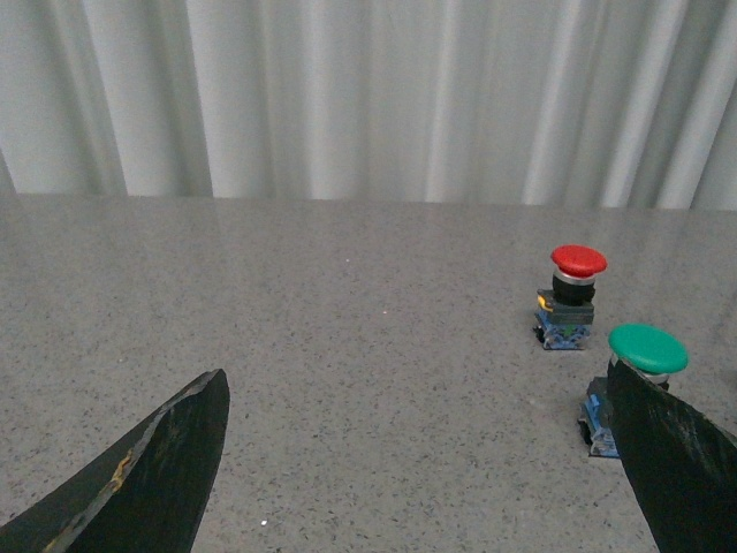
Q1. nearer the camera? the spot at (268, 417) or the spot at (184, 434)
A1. spot at (184, 434)

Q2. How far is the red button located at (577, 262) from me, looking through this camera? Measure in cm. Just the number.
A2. 32.6

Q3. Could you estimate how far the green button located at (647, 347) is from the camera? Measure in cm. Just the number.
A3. 24.7

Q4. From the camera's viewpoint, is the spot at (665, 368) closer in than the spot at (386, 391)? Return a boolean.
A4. true

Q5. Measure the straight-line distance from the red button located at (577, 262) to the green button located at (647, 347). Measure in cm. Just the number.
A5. 9.4

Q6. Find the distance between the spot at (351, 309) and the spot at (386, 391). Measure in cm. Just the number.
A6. 10.6

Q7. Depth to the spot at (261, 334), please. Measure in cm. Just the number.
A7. 37.3

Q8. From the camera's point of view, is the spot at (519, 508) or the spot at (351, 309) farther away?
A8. spot at (351, 309)

